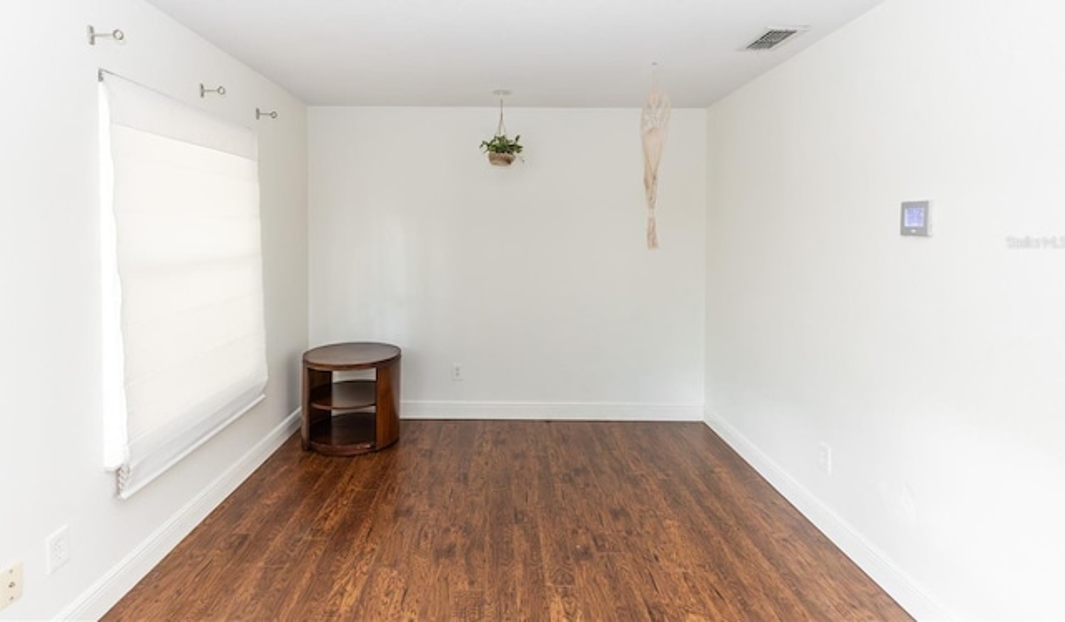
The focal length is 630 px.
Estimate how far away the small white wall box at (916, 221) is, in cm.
227.1
